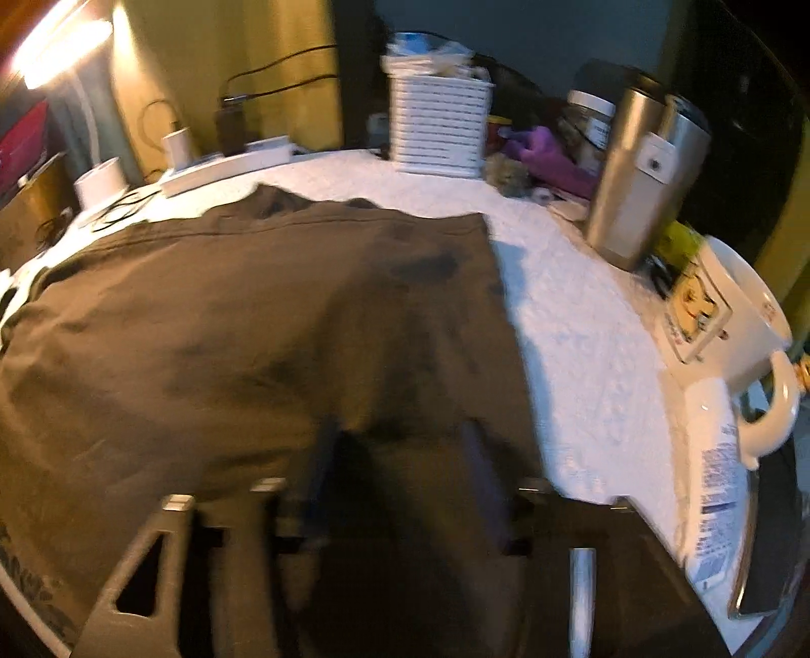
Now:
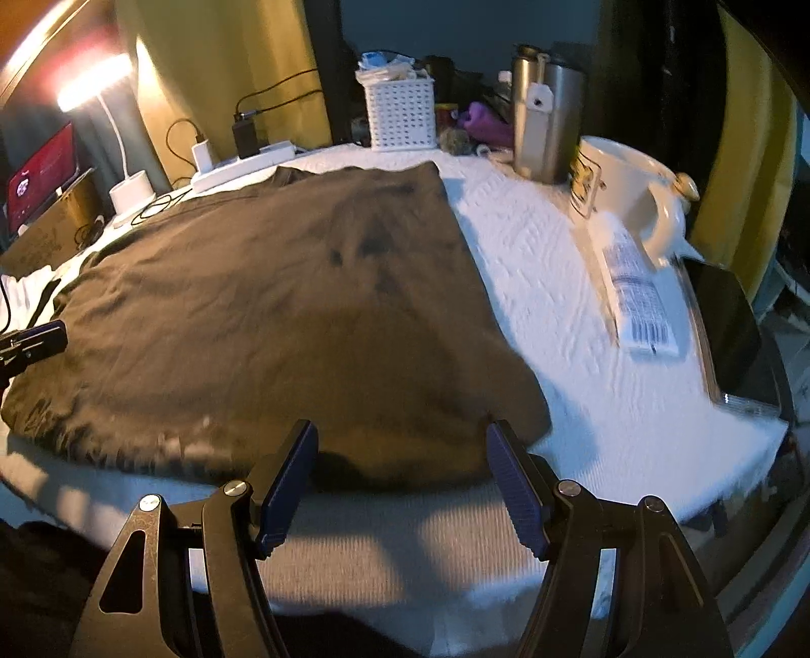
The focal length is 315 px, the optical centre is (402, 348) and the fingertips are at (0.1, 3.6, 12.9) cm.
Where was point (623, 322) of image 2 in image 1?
[693, 564]
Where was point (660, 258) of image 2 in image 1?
[753, 457]
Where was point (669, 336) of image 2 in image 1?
[723, 565]
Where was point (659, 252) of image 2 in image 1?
[755, 448]
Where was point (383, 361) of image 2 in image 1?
out of view
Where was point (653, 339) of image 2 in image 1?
[710, 574]
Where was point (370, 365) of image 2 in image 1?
out of view
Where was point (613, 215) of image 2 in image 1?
[724, 388]
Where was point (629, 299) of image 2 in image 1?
[709, 533]
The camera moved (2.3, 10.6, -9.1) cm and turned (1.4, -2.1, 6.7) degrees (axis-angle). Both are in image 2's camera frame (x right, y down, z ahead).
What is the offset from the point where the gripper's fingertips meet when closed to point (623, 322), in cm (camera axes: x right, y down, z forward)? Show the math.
Match in image 1: (693, 564)
Lens distortion: too large to triangulate
Depth by eye ≈ 15.2 cm
Right of the camera ≈ 13.0 cm
Down from the camera ≈ -1.5 cm
Offset = (right, down, depth) - fingertips = (13.0, -1.5, 15.2) - (0.1, 3.6, 12.9) = (12.9, -5.1, 2.3) cm
Between the fingers? no
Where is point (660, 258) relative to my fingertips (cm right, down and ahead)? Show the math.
Match in image 1: (753, 457)
Lens distortion: too large to triangulate
Depth by eye ≈ 16.4 cm
Right of the camera ≈ 18.8 cm
Down from the camera ≈ -6.5 cm
Offset = (right, down, depth) - fingertips = (18.8, -6.5, 16.4) - (0.1, 3.6, 12.9) = (18.7, -10.1, 3.5) cm
Between the fingers? no
